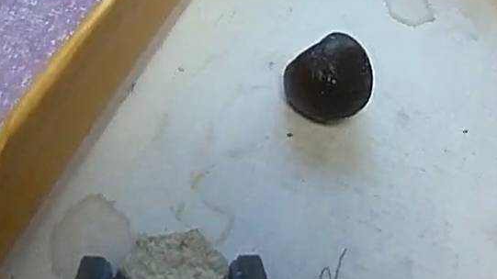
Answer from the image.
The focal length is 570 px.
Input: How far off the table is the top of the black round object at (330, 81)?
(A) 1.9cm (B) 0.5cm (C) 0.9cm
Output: (A)
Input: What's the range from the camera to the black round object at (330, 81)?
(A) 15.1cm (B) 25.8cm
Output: (A)
